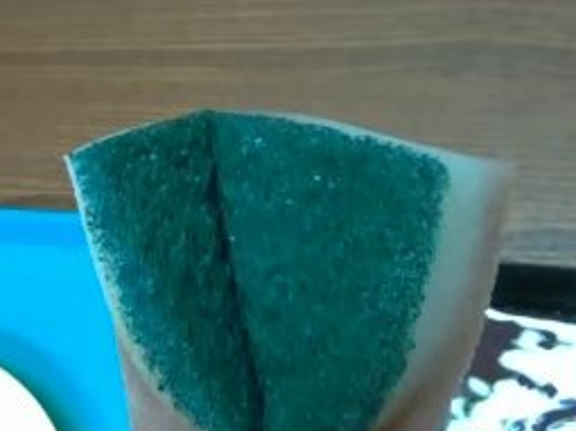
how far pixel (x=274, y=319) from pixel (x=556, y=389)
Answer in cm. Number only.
24.7
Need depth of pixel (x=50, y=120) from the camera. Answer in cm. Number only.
41.1
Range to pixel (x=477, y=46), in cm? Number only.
37.7
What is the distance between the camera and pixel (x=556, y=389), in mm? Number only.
304
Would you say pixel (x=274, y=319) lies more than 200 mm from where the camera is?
Nope.
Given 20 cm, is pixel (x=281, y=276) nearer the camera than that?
Yep.
